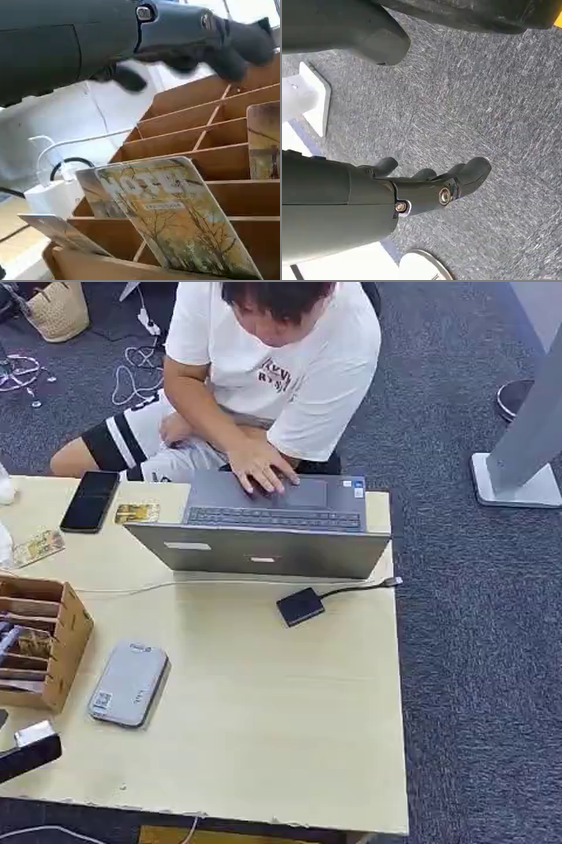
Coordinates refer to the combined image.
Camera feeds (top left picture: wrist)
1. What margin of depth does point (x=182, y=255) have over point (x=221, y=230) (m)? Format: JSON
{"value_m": 0.025}
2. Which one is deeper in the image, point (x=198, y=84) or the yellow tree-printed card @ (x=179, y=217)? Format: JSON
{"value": "point (x=198, y=84)"}
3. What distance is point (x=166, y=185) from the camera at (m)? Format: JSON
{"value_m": 0.119}
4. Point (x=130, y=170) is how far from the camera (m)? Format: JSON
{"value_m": 0.126}
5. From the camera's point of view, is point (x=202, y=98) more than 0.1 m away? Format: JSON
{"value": true}
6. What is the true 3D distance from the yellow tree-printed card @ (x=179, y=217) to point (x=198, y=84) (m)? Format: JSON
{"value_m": 0.162}
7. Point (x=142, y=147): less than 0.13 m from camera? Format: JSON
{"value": false}
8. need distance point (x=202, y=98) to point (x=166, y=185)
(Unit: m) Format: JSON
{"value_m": 0.163}
